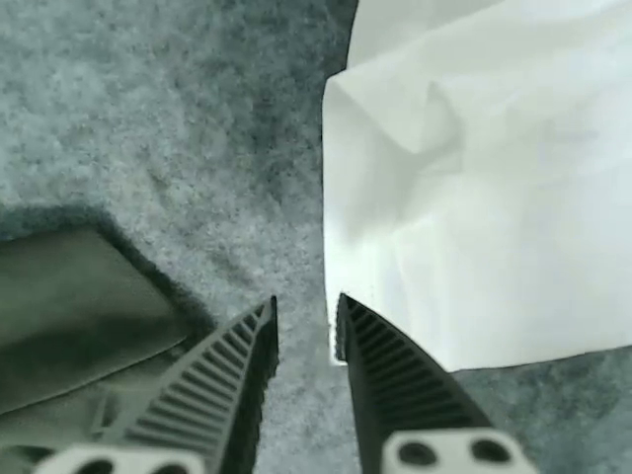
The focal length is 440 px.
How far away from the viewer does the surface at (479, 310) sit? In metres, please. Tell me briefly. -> That's 0.17 m.
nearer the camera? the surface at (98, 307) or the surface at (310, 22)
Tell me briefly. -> It looks like the surface at (310, 22) is nearer.
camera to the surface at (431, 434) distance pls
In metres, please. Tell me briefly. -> Its depth is about 0.08 m.
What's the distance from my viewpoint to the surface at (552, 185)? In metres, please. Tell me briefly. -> Its depth is about 0.15 m.
